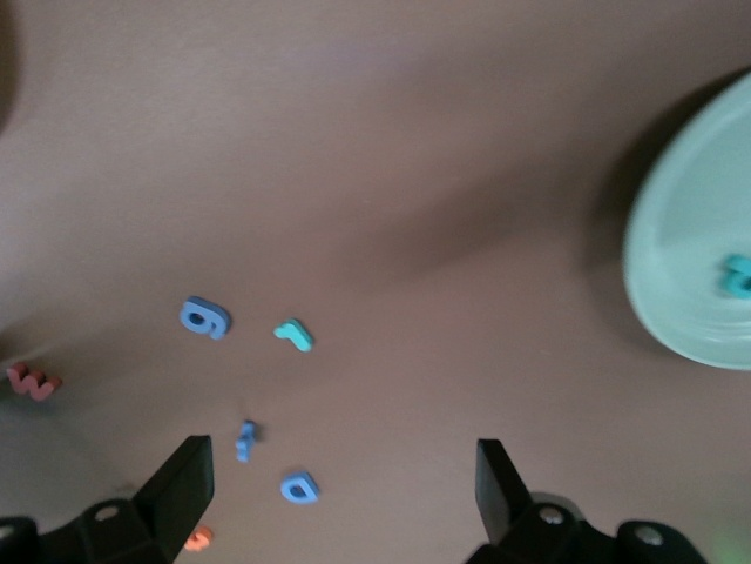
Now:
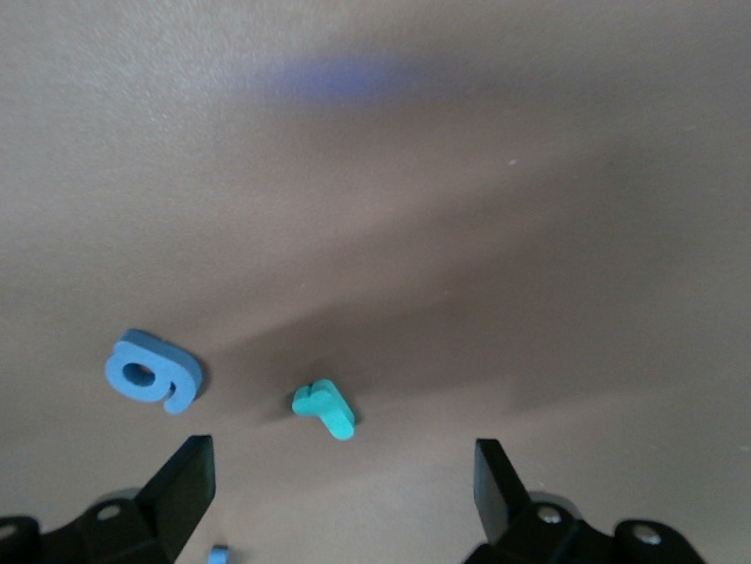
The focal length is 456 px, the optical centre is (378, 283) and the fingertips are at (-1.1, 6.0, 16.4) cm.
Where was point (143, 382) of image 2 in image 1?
[199, 323]
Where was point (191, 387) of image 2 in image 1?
[224, 325]
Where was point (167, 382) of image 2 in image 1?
[211, 323]
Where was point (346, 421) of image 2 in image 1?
[306, 342]
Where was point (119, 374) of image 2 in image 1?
[186, 318]
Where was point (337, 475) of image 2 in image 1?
[306, 373]
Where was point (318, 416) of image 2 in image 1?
[290, 338]
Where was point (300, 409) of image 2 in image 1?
[279, 335]
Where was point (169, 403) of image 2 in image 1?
[212, 334]
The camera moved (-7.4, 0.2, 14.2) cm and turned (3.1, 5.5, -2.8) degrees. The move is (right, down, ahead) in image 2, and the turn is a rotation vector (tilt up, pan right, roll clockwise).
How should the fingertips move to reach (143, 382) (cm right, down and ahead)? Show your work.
Match in image 1: (199, 323)
Lens distortion: small
With the camera's turn undone = (199, 323) rotated by (-3.1, -5.5, 2.8) degrees = (143, 340)
Shift in y = 340 - 382 = -42 px
Pixels from centre = 340 - 283 = 57 px
Depth = (focal length * move down - pixels from centre * move ahead) / shift = (456 * 0.2 - 57 * 14.2) / (-42) = (91.2 - 809.4) / (-42) = -718.2 / (-42) = 17.1 cm
Right of the camera = (x - centre x) * depth / focal length = (143 - 378) * 17.1 / 456 = -8.8 cm
Down from the camera = (y - centre y) * depth / focal length = (382 - 283) * 17.1 / 456 = 3.7 cm
Offset = (right, down, depth) - fingertips = (-8.8, 3.7, 17.1) - (-1.1, 6.0, 16.4) = (-7.7, -2.3, 0.7) cm
Between the fingers? no
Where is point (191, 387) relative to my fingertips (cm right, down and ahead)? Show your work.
Match in image 1: (224, 325)
Lens distortion: small
With the camera's turn undone = (224, 325) rotated by (-3.1, -5.5, 2.8) degrees = (170, 343)
Shift in y = 343 - 387 = -44 px
Pixels from centre = 343 - 283 = 60 px
Depth = (focal length * move down - pixels from centre * move ahead) / shift = (456 * 0.2 - 60 * 14.2) / (-44) = (91.2 - 852) / (-44) = -760.8 / (-44) = 17.3 cm
Right of the camera = (x - centre x) * depth / focal length = (191 - 378) * 17.3 / 456 = -7.1 cm
Down from the camera = (y - centre y) * depth / focal length = (387 - 283) * 17.3 / 456 = 3.9 cm
Offset = (right, down, depth) - fingertips = (-7.1, 3.9, 17.3) - (-1.1, 6.0, 16.4) = (-6.0, -2.1, 0.9) cm
Between the fingers? no
